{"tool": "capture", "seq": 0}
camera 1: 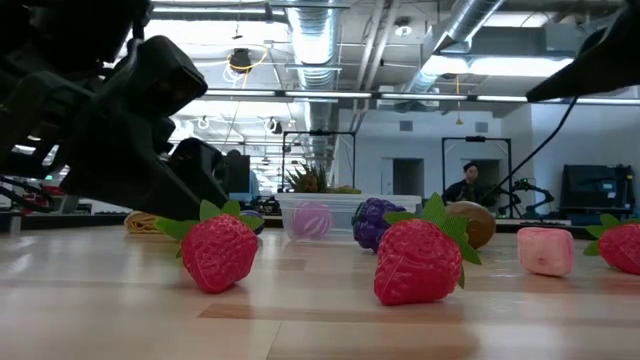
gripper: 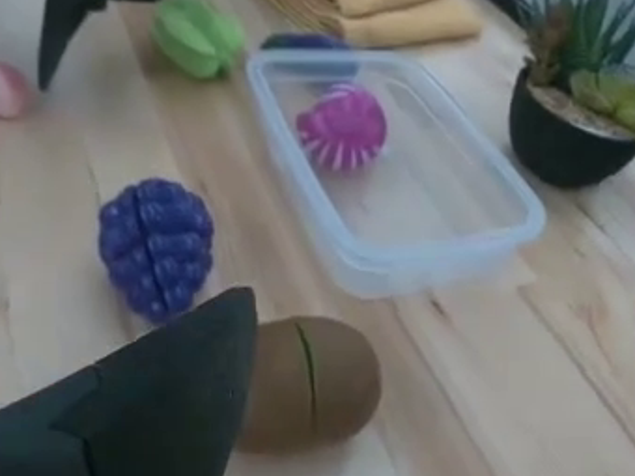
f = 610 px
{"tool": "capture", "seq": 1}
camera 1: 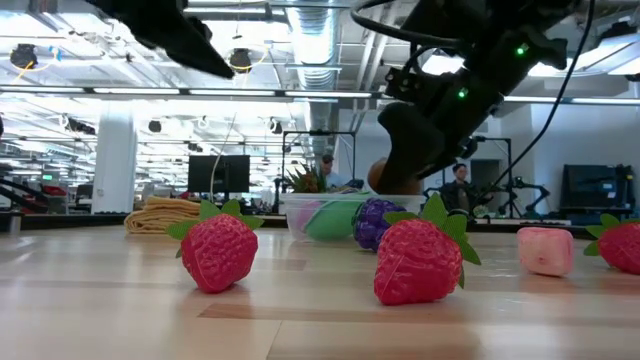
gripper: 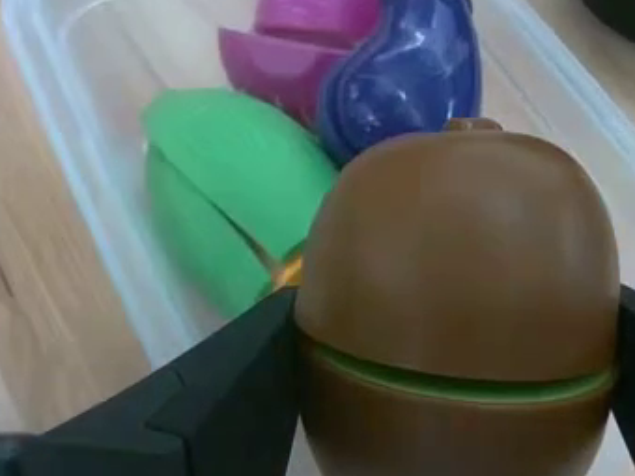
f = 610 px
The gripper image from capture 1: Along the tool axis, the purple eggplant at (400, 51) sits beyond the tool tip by 49 mm.
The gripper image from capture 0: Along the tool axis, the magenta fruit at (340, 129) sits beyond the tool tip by 250 mm.
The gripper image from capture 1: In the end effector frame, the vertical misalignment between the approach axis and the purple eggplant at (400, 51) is 39 mm up.
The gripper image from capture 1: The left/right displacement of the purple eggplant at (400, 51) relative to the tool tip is 9 mm left.
